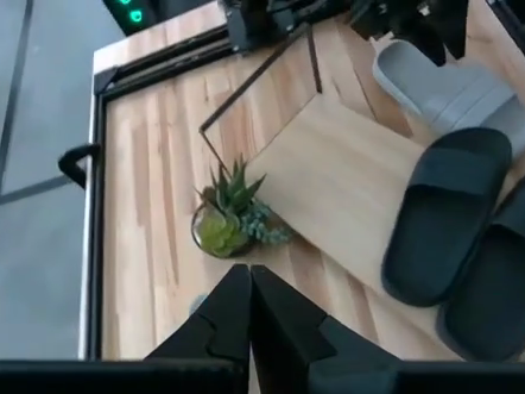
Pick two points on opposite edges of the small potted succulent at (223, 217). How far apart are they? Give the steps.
Physical size ≈ 11.0 cm
Edge pixels: (191, 233), (260, 201)
Apparent size = √((260 - 191)² + (233 - 201)²) = 76 px
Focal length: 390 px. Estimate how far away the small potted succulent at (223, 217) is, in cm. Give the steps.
Distance from the camera = focal length · physical size / apparent size = 390 · 11.0 / 76 = 56.4 cm
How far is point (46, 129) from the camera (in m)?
2.347
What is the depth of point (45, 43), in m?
2.777
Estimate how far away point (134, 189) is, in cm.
72.1
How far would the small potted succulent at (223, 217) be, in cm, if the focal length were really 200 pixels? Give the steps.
Distance from the camera = focal length · physical size / apparent size = 200 · 11.0 / 76 = 28.9 cm
